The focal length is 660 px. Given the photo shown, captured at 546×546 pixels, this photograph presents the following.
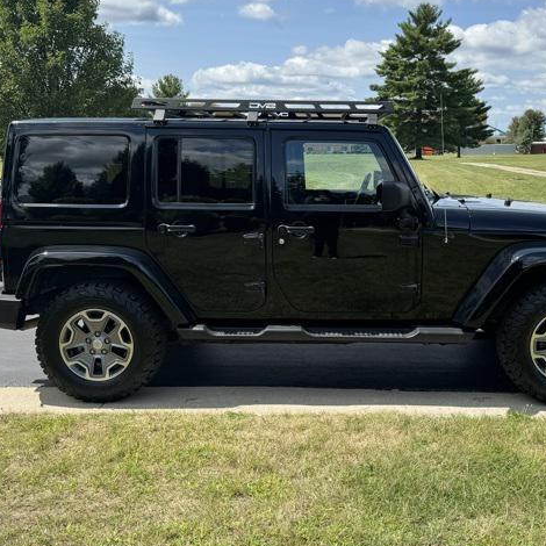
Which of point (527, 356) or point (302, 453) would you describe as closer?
point (302, 453)

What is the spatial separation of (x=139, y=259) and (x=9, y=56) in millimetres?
24815

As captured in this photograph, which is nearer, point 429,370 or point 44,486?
point 44,486

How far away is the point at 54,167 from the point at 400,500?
3102 mm

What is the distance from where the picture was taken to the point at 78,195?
4.54m

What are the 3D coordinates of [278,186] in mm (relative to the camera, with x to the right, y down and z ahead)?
(36, -582, 4432)

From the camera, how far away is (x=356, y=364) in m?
5.39

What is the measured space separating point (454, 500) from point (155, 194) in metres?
2.70

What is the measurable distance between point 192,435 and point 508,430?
5.95ft

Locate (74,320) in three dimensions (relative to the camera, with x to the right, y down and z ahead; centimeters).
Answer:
(-132, 31, 450)

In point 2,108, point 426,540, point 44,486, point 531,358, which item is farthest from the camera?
point 2,108

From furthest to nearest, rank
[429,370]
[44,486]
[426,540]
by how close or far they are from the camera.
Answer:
[429,370]
[44,486]
[426,540]

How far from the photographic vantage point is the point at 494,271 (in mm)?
4322

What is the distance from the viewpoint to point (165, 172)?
4487 millimetres

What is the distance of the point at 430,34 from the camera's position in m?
60.3

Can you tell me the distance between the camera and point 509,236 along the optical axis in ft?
14.3

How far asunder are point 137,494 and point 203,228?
6.12ft

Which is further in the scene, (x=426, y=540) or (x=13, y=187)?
(x=13, y=187)

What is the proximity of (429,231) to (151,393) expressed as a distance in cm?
224

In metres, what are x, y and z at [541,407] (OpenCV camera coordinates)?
(1.79, 0.89, 4.33)

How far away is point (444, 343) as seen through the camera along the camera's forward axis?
444 centimetres

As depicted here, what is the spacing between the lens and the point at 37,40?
84.8ft

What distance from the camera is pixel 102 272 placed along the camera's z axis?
15.1 feet
